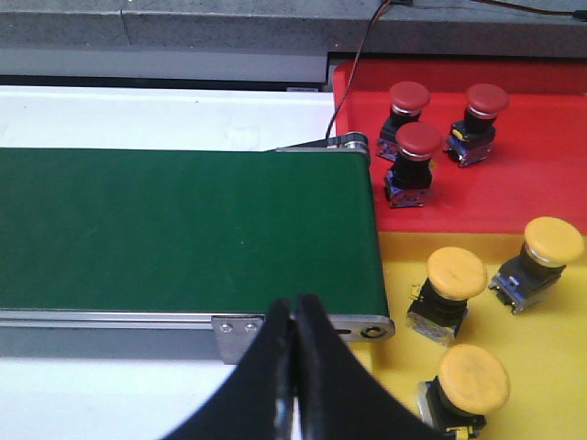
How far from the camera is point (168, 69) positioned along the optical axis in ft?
1.766

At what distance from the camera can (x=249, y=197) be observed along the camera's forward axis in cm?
34.4

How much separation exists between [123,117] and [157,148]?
2.74 inches

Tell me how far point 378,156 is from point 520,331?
21.1 cm

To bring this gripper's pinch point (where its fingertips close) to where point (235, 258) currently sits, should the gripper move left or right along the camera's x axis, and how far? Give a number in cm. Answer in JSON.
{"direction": "left", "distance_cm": 4.1}

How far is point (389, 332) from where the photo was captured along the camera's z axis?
285 millimetres

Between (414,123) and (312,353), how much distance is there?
1.093 feet

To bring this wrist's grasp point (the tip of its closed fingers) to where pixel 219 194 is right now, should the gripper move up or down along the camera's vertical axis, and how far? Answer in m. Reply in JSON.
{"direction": "up", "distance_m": 0.043}

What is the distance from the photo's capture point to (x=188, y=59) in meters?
0.526

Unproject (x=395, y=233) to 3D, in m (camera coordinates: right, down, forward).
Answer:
(0.087, 0.020, 0.372)

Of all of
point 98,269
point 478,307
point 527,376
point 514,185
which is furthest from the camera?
point 514,185

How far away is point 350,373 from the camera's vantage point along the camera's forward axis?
79mm

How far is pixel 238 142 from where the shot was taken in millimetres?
489

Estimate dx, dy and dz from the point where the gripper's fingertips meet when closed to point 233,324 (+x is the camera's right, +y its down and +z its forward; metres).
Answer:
(-0.039, 0.041, 0.169)

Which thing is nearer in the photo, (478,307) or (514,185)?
(478,307)

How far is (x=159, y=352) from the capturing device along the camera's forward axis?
0.337 meters

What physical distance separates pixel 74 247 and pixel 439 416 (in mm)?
260

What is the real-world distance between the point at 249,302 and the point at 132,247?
3.67 inches

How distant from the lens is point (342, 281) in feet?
0.968

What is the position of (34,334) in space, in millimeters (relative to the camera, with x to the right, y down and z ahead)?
(-195, 95, 346)

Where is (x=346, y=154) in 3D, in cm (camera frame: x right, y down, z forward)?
(4.6, -4.6, 37.3)

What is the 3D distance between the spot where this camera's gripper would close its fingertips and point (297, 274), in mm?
183

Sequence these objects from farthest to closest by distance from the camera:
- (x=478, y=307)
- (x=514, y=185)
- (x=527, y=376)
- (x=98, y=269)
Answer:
(x=514, y=185), (x=478, y=307), (x=527, y=376), (x=98, y=269)

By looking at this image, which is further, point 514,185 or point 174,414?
point 514,185

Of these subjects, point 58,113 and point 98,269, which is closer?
point 98,269

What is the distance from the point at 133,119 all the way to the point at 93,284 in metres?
0.269

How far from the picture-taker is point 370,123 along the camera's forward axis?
1.673 feet
